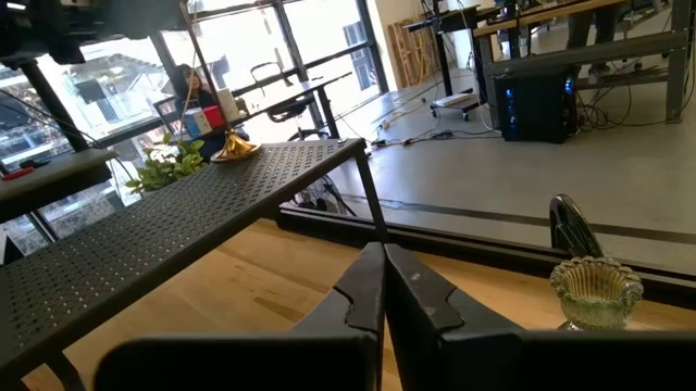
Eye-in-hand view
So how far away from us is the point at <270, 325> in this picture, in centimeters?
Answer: 35.9
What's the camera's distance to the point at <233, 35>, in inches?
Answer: 141.7
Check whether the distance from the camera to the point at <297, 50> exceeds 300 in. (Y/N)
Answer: N
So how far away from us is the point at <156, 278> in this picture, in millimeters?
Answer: 232
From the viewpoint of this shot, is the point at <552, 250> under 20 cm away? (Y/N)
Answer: N
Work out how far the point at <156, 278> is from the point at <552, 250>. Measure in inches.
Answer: 13.1
